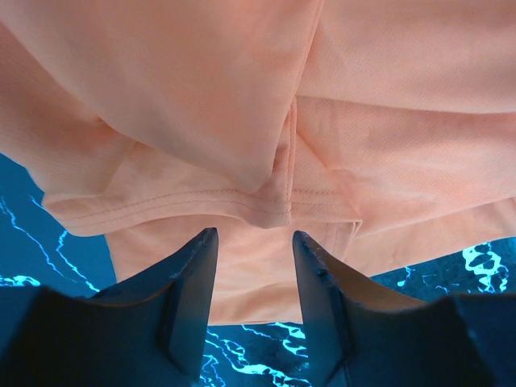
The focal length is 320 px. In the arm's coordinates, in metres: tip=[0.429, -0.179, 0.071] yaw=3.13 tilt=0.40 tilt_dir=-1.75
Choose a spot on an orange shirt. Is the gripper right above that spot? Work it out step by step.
Orange shirt: at (201, 97)
Spot straight below the gripper: (251, 203)
Error right in the picture ≈ -0.022 m
Error up in the picture ≈ 0.063 m
Picture right, in the arm's axes = (cos(yaw), sin(yaw)) = (cos(3.13), sin(3.13)) = (-1.000, 0.012)
Picture up, in the arm's axes = (-sin(yaw), cos(yaw)) = (-0.012, -1.000)
Move = error right × picture right + error up × picture up = -0.022 × (-1.000, 0.012) + 0.063 × (-0.012, -1.000) = (0.021, -0.063) m
Target = tip + move = (0.429, -0.179) + (0.021, -0.063) = (0.450, -0.242) m
Distance to move = √(0.021² + (-0.063)²) = 0.066 m
Lined up (within 0.02 m)? 0.066 ≥ 0.02, so no
